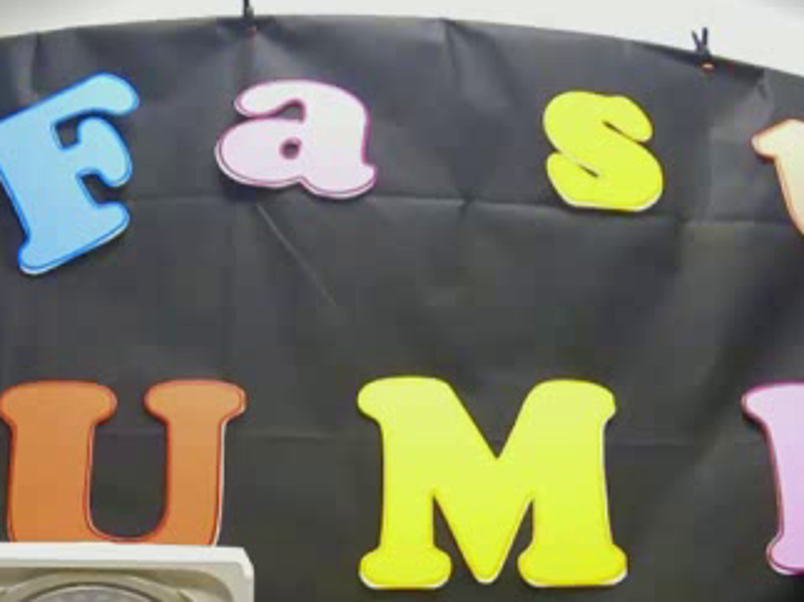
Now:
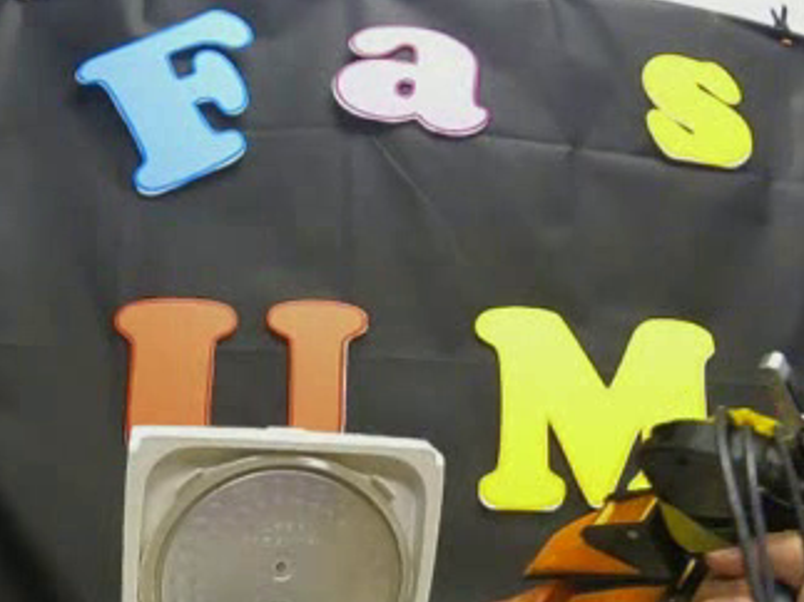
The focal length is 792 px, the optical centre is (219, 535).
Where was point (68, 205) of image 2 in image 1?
out of view
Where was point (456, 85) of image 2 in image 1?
[344, 142]
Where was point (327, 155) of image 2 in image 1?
[209, 225]
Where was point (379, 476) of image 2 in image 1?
[187, 589]
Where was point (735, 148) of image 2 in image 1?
[643, 189]
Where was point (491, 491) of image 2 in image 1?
[373, 570]
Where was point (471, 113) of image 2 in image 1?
[359, 171]
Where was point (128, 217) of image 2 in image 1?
[12, 297]
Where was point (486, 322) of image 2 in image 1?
[370, 394]
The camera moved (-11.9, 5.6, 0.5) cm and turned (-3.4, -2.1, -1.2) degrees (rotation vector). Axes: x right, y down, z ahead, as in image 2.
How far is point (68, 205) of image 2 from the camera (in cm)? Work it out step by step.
Match in image 1: out of view, so can't triangulate
Depth ≈ 103.3 cm
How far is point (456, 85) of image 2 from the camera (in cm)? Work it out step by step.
Match in image 1: (344, 142)
Lens distortion: too large to triangulate
Depth ≈ 96.9 cm
